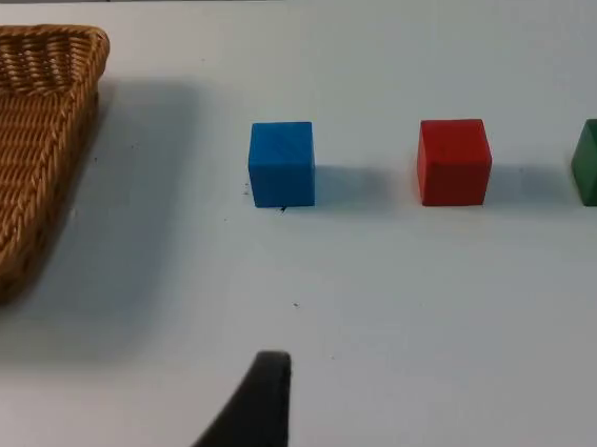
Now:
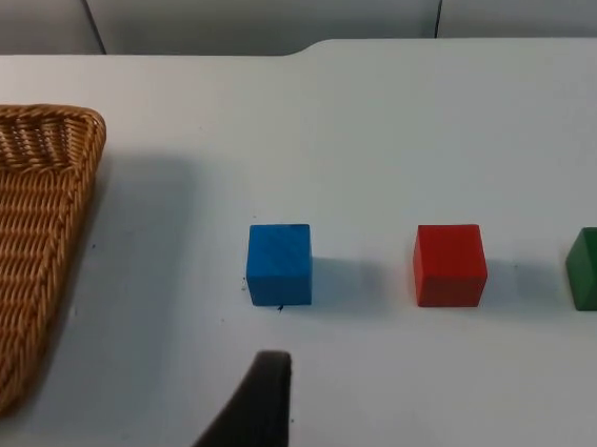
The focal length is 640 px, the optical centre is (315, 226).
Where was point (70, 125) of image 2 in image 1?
[74, 44]
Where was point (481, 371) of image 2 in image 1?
[488, 259]
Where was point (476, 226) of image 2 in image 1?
[479, 120]
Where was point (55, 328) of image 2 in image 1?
[55, 228]
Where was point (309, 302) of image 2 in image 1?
[311, 203]
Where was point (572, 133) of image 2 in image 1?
[573, 57]
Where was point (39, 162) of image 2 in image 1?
[43, 85]
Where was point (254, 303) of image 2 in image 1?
[256, 204]
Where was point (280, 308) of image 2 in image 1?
[283, 209]
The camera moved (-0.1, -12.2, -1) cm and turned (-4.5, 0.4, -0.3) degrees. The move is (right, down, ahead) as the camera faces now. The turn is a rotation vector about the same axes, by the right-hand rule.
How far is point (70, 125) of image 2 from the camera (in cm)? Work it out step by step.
Same point in image 1: (74, 44)
Lens distortion: small
With the camera's turn undone = (74, 44) rotated by (4.5, -0.4, 0.3) degrees = (64, -14)
Disparity in y = -14 − 125 = -139 px
Pixels from centre = -14 − 226 = -240 px
Depth = (focal length × move down − pixels from centre × move ahead) ÷ disparity = (640 × (-12.2) − (-240) × (-1)) ÷ (-139) = (-7808 − 240) ÷ (-139) = -8048 ÷ (-139) = 57.9 cm
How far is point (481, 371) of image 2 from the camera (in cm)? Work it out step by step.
Same point in image 1: (488, 259)
Lens distortion: small
With the camera's turn undone = (488, 259) rotated by (4.5, -0.4, 0.3) degrees = (483, 210)
Disparity in y = 210 − 371 = -161 px
Pixels from centre = 210 − 226 = -16 px
Depth = (focal length × move down − pixels from centre × move ahead) ÷ disparity = (640 × (-12.2) − (-16) × (-1)) ÷ (-161) = (-7808 − 16) ÷ (-161) = -7824 ÷ (-161) = 48.6 cm
